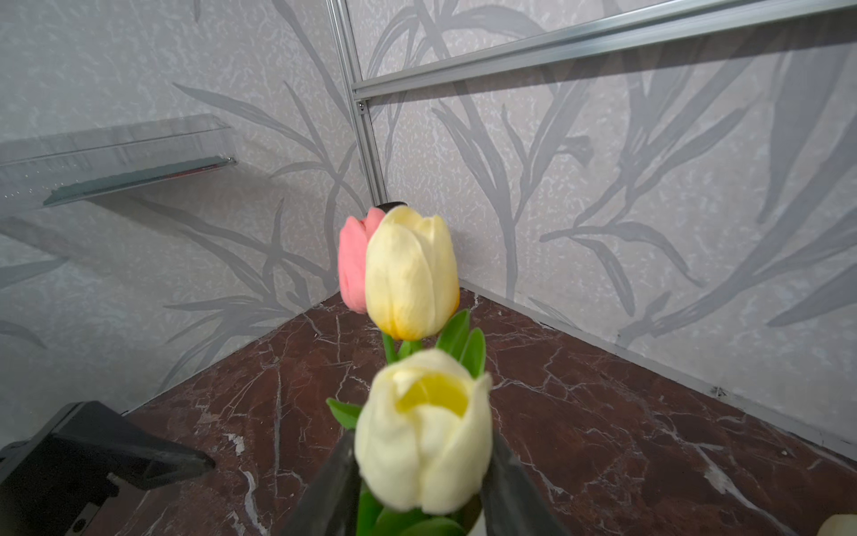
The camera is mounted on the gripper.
In standard image coordinates, where y grows downward, which of the pink tulip at (358, 229) or the cream tulip at (438, 454) has the smaller y value?
(A) the pink tulip
(B) the cream tulip
A
If the pink tulip at (358, 229) and the cream tulip at (438, 454) swapped places, would the pink tulip at (358, 229) end up closer to the camera than it is now?
(A) no
(B) yes
B
